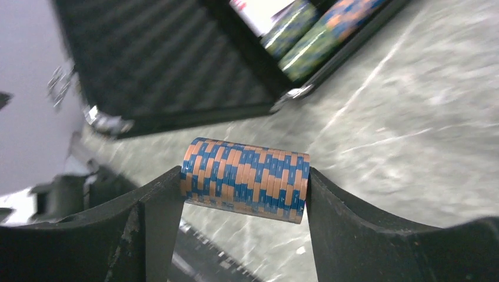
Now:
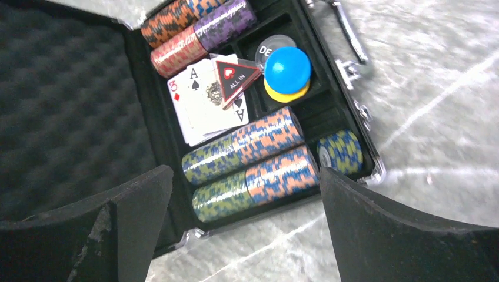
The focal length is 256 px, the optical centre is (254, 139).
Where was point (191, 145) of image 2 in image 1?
[265, 34]
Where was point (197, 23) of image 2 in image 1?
out of view
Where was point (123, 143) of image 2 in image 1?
[210, 44]
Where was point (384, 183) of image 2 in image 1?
out of view
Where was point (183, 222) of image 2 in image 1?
[281, 85]
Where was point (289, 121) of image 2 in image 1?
out of view
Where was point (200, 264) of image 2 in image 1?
[301, 137]
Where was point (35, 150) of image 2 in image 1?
[153, 41]
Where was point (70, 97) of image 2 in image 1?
[165, 16]
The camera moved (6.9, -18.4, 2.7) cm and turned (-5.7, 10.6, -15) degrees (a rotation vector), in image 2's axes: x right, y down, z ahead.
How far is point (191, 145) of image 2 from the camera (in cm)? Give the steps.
In image 1: (265, 34)
Lens distortion: small
Corrected for the turn = (265, 34) rotated by (5.7, -10.6, 15) degrees = (249, 4)
Shift in y = 4 - 145 = -141 px
Pixels from centre = 4 - 139 = -135 px
Depth = (focal length · move down - pixels from centre · move ahead) / shift = (256 · (-18.4) - (-135) · 2.7) / (-141) = (-4710.4 - (-364.5)) / (-141) = -4345.9 / (-141) = 30.8 cm
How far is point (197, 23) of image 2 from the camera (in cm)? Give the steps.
In image 1: out of view, so can't triangulate
Depth by eye ≈ 29.5 cm
